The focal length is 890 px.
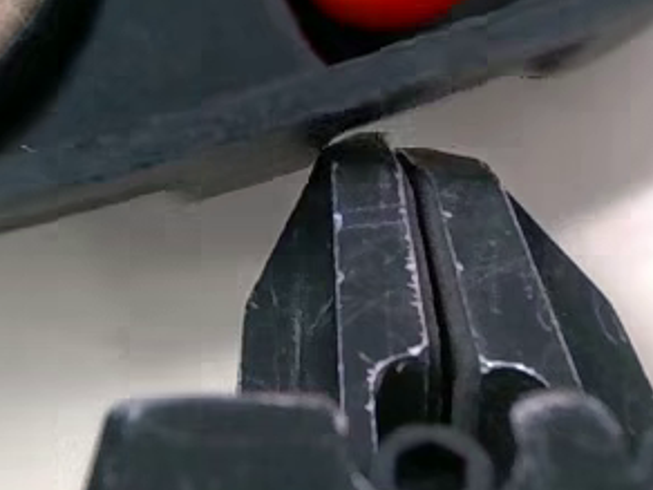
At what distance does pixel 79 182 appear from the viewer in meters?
0.09

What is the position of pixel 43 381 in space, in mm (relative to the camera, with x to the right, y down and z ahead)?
(-34, 16, 111)

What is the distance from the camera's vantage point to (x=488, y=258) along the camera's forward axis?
0.241 feet

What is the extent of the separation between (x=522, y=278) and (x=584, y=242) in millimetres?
42

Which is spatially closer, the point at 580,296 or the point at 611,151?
the point at 580,296

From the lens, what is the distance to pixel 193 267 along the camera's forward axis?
4.31 inches

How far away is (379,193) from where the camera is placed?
8.2 centimetres

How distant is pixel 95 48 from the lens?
10.1 cm

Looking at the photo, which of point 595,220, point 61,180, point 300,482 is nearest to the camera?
point 300,482

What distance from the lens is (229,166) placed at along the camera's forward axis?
0.306ft

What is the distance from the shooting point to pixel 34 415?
0.363ft

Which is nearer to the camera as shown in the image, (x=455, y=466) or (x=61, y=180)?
(x=455, y=466)

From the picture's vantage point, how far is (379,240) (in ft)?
0.25

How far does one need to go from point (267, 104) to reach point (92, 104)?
2.8 centimetres

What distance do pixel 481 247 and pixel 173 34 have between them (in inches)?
1.86

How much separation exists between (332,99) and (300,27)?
2.7 centimetres

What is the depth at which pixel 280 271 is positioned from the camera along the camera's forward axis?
0.08 metres

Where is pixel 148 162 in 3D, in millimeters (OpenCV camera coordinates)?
(-17, -8, 86)

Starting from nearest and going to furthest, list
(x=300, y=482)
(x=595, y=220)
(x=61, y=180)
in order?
(x=300, y=482), (x=61, y=180), (x=595, y=220)

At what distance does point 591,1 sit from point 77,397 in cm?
7.5

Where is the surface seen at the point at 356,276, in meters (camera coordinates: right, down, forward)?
(0.002, 0.002, 0.072)

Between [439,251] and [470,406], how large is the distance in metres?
0.01
